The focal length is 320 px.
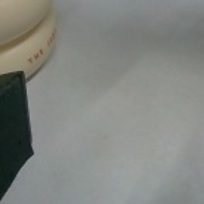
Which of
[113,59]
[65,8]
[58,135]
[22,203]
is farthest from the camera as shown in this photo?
[65,8]

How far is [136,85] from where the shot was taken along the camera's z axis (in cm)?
20.8

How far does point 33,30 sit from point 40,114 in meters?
0.05

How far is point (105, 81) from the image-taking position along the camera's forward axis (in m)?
0.21

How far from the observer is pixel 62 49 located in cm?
22.1

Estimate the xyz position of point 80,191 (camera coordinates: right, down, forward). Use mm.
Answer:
(-9, 42, 162)

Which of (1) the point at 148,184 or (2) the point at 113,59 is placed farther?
(2) the point at 113,59

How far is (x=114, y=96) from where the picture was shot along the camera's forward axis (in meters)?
0.20

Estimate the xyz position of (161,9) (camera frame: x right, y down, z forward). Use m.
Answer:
(0.051, -0.078, 0.264)

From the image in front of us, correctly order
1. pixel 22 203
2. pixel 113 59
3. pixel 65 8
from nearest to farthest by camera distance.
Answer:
pixel 22 203 → pixel 113 59 → pixel 65 8

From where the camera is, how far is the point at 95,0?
0.26m

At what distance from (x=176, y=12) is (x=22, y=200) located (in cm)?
18.8

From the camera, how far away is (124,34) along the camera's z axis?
0.779 ft

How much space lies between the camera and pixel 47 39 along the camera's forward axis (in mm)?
191

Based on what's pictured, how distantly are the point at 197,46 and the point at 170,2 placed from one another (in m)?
0.06

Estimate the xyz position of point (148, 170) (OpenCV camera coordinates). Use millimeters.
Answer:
(25, 36, 171)

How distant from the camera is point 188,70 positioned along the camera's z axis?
22.1 centimetres

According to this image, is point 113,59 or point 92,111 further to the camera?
point 113,59

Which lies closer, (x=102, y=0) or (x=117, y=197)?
(x=117, y=197)

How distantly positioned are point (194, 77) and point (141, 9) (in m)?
0.08

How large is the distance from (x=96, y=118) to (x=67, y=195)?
1.84 inches

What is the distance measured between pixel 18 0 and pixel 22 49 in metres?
0.03

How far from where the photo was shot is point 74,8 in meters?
0.25
